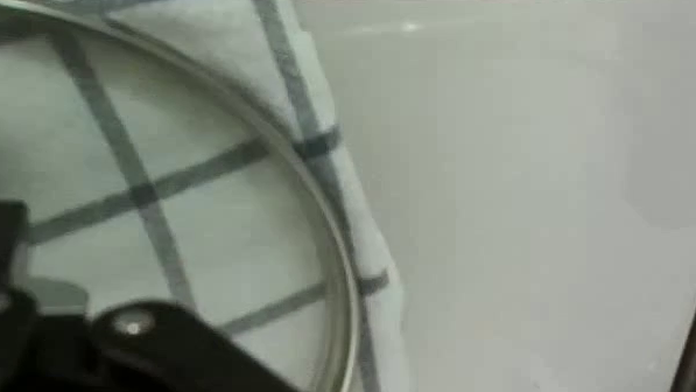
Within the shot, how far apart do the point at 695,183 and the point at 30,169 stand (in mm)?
152

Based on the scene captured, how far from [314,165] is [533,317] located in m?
0.07

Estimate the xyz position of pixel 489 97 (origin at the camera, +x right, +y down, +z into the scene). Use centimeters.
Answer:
(3.4, -2.3, 20.0)

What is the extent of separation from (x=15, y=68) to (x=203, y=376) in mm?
88

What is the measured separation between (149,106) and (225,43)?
0.02 m

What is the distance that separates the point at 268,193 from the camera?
0.581ft

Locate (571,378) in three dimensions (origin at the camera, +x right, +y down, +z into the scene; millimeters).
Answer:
(58, 47, 219)

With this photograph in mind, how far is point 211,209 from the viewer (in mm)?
177

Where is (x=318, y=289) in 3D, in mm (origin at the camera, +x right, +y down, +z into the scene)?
(-6, 20, 182)

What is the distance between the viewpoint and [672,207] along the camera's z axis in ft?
0.69

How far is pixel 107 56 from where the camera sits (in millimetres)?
167

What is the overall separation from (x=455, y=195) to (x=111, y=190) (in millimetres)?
78

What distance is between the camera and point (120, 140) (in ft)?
0.56

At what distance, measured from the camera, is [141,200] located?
6.80 inches

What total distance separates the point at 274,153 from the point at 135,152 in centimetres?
2.7

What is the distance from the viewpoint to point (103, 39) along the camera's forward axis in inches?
6.54

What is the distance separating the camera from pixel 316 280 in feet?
0.59

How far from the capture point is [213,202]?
17.6 cm
